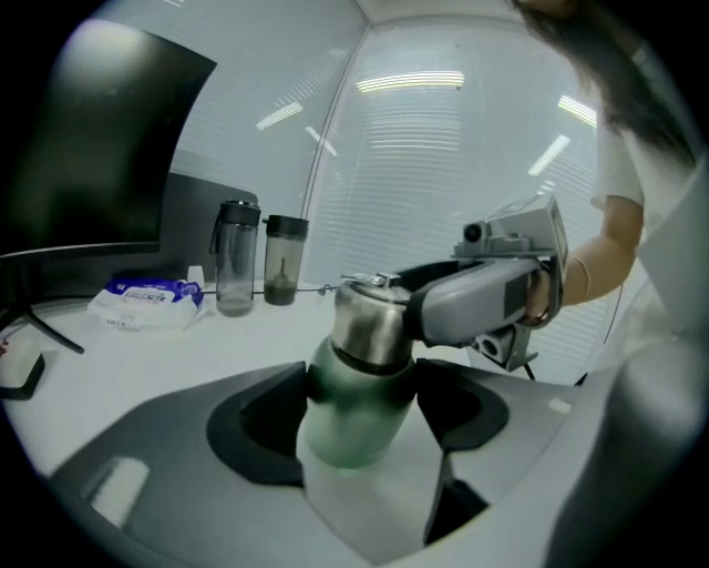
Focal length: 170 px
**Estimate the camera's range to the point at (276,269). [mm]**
333 mm

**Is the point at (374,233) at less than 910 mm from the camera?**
yes

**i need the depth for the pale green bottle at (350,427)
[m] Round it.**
0.08 m

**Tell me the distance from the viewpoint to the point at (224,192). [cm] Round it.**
31 cm

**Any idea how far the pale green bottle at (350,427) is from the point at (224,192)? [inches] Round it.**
19 in

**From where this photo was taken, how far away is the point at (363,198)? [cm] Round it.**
53 cm

